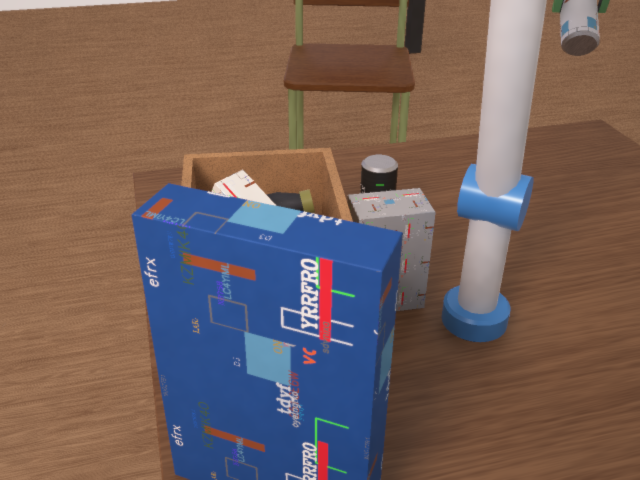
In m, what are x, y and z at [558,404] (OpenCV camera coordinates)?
(0.273, 0.189, 0.788)

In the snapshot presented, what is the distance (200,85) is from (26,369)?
2040 millimetres

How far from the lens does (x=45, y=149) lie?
2.874 metres

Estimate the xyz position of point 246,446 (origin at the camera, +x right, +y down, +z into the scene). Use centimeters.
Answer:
(-6.8, 19.0, 63.3)

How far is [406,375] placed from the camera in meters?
0.825

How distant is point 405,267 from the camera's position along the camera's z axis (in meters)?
0.886

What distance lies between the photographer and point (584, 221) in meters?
1.120

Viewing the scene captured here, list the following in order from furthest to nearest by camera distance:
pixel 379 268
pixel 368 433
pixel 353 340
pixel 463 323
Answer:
pixel 463 323, pixel 368 433, pixel 353 340, pixel 379 268

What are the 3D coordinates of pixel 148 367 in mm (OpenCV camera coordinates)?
(-451, 336, 1810)

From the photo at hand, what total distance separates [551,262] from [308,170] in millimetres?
389

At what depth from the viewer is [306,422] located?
0.584 metres

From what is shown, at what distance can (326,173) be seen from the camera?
916 mm

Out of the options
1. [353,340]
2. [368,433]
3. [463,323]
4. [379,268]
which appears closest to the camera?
[379,268]

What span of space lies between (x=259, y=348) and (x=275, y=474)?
154 millimetres

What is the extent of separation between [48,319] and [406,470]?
1527mm

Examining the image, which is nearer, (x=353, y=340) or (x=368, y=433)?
(x=353, y=340)

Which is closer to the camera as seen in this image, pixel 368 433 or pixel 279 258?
pixel 279 258

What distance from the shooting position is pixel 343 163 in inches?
50.54

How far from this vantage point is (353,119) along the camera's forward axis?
3157mm

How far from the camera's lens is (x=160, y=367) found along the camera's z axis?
24.36 inches

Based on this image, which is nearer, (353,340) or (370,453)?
(353,340)

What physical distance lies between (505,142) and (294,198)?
26.3cm

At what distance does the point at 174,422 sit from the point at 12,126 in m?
2.787
